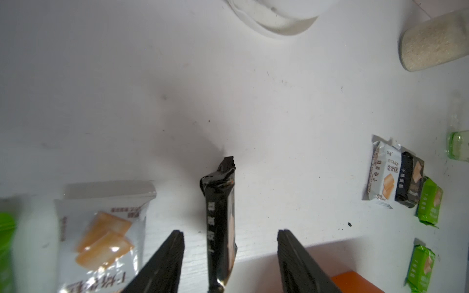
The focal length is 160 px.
(1) If the robot kept only the left half of the image, would the green packet at (422, 261) still be visible?
Solution: no
(2) Suppose the green packet at (422, 261) gets bumped leftward in the photo. Does that move it toward the centre?
Solution: yes
(3) When adding a border on one side to centre the black packet at (411, 174), which side is left without a border, left or right?
Solution: left
